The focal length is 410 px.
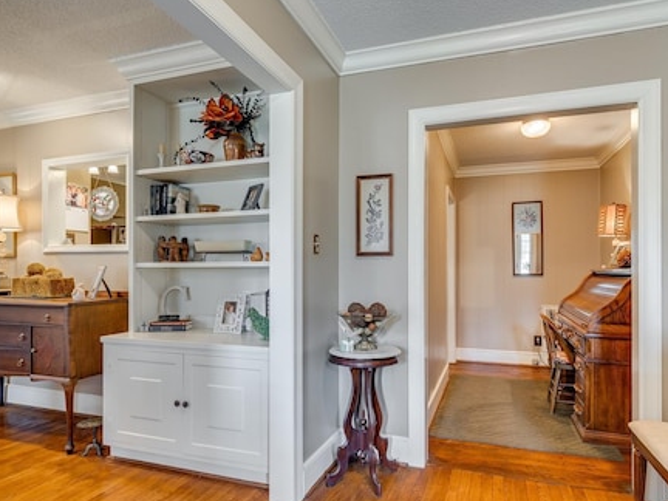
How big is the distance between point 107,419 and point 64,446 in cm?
56

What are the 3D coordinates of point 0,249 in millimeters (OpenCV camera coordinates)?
(-2820, 8, 3727)

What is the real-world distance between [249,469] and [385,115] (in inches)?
85.1

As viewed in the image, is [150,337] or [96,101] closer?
[150,337]

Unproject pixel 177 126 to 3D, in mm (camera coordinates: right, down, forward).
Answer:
(-1114, -889, 3099)

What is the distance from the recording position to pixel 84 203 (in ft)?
11.7

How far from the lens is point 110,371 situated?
8.24 ft

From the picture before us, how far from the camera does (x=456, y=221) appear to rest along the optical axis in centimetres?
527

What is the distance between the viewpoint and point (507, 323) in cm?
492

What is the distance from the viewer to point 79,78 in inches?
123

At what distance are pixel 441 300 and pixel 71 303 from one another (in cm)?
300

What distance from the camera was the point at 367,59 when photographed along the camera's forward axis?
252cm

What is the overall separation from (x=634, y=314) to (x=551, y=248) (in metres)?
3.02

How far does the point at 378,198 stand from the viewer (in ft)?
8.12

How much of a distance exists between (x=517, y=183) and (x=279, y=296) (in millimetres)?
4027

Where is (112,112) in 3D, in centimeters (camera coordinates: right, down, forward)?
(-173, -108, 343)

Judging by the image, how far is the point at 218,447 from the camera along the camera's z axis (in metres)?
2.23

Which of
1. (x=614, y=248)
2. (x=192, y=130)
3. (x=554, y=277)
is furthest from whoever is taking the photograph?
(x=554, y=277)

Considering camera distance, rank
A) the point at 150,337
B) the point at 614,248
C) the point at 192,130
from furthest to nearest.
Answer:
the point at 614,248
the point at 192,130
the point at 150,337

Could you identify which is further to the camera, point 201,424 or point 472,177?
point 472,177

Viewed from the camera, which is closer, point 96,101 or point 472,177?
point 96,101

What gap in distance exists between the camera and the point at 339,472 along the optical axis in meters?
2.18

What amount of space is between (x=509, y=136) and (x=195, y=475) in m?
3.80
